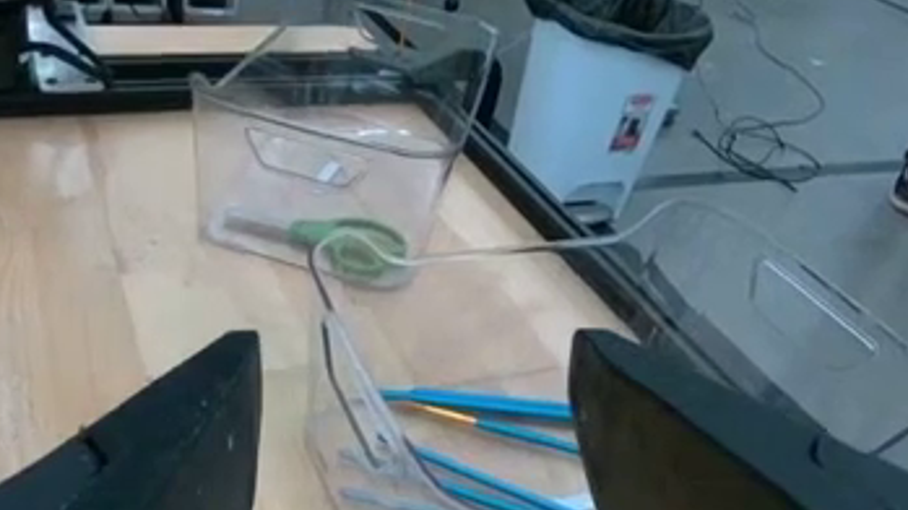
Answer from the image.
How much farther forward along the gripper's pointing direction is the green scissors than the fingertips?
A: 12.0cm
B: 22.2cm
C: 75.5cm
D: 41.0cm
D
